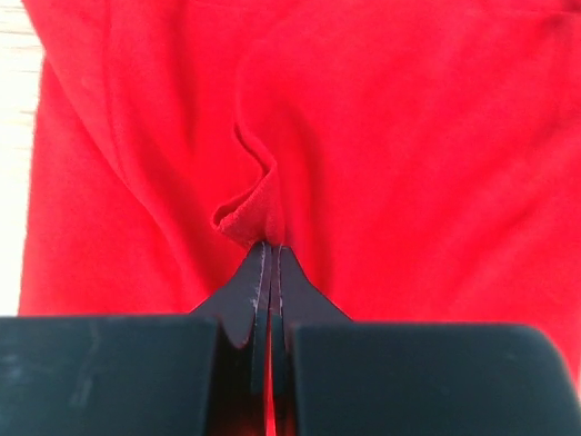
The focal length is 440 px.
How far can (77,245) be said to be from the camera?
18.6 cm

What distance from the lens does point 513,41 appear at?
0.598 ft

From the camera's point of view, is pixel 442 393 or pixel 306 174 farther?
pixel 306 174

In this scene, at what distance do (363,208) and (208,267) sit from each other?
0.230ft

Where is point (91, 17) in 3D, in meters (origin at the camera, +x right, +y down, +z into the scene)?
(-0.081, -0.082, 0.172)

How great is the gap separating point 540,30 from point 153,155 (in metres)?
0.170

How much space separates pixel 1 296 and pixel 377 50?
0.204 m

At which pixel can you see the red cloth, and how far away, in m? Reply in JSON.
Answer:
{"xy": [257, 211], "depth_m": 0.158}

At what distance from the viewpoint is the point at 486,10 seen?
0.181 meters

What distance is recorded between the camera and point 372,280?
7.44 inches

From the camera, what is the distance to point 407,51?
18.2cm

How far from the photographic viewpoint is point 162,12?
173 mm

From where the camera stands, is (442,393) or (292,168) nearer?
(442,393)

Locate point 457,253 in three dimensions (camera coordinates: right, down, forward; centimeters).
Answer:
(7.1, 1.5, 18.7)

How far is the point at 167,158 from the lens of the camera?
0.181m

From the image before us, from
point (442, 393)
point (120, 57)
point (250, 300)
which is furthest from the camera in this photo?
point (120, 57)

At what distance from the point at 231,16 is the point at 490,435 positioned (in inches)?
7.31

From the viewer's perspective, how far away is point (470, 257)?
188mm
